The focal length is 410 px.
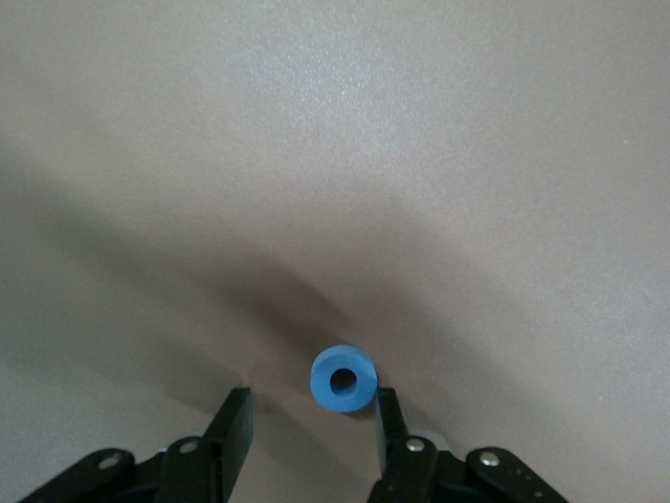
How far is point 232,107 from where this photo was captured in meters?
0.139

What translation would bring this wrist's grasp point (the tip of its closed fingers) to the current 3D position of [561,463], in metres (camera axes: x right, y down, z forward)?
(0.103, 0.024, 0.002)

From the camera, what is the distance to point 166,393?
6.27 inches

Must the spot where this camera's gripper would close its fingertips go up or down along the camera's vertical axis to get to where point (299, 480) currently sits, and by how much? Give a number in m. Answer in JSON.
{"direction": "down", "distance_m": 0.031}

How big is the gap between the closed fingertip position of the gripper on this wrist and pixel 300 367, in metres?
0.021

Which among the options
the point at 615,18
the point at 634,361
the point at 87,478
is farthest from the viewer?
the point at 634,361

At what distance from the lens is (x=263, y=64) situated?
0.136 meters

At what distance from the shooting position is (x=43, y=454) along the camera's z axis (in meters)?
0.164

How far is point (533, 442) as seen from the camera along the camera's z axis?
0.540ft

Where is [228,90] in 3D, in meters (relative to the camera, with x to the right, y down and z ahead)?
(-0.037, -0.056, 0.138)

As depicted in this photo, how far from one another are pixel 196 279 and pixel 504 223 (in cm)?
11.5

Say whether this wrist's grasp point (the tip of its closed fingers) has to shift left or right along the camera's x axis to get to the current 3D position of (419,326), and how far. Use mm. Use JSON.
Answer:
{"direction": "right", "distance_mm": 41}

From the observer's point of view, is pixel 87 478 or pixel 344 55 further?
pixel 344 55

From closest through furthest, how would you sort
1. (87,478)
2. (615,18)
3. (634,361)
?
1. (87,478)
2. (615,18)
3. (634,361)

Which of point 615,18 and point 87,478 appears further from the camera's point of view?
point 615,18

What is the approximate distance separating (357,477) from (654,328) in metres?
0.131

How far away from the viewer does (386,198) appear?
145 millimetres

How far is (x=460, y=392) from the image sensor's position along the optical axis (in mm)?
160

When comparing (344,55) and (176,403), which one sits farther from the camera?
(176,403)

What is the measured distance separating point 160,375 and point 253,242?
0.065 meters

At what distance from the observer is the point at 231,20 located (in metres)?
0.133

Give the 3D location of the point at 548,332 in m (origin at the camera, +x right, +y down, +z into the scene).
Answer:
(0.081, 0.030, 0.155)

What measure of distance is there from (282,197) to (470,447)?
0.126m

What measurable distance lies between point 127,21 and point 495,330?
170 millimetres

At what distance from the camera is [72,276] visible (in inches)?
5.90

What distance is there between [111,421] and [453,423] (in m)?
0.138

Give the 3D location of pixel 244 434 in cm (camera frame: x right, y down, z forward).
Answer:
(-3.5, 6.6, 15.0)
